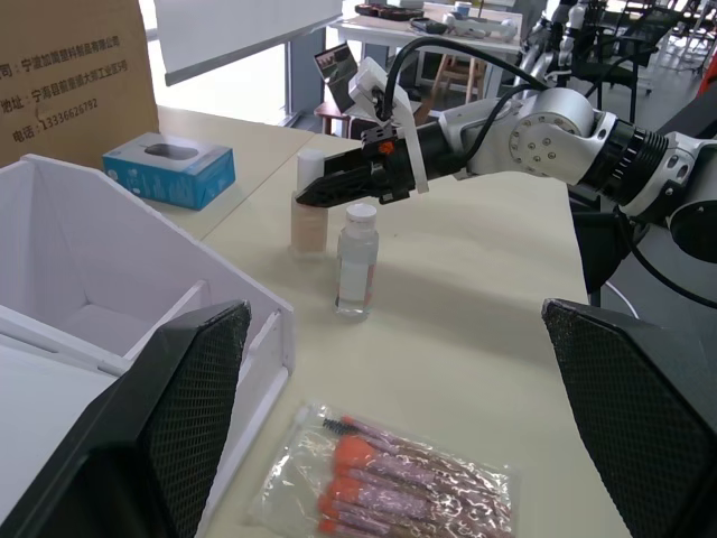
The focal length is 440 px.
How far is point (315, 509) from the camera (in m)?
0.25
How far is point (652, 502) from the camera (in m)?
0.06
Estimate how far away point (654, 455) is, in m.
0.06
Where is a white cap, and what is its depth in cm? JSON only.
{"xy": [309, 168], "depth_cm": 38.7}
